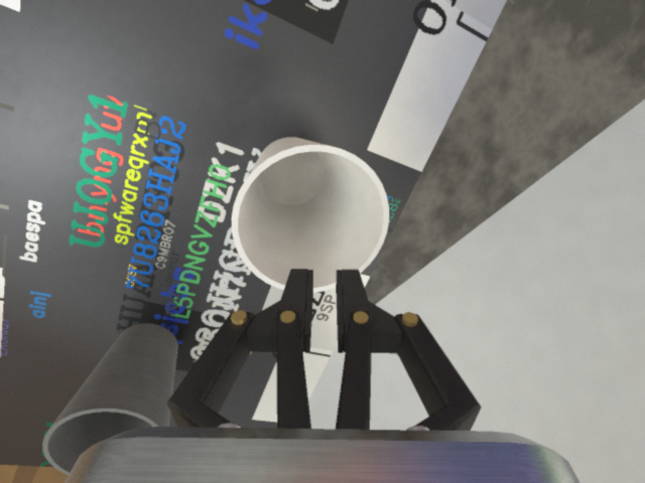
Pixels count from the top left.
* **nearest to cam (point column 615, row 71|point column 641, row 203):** point column 615, row 71
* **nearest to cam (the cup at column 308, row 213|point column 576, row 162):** the cup at column 308, row 213
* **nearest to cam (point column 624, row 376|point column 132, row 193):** point column 132, row 193
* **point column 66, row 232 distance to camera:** 26.4 cm
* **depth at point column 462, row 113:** 28.1 cm
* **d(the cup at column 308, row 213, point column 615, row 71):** 29.2 cm
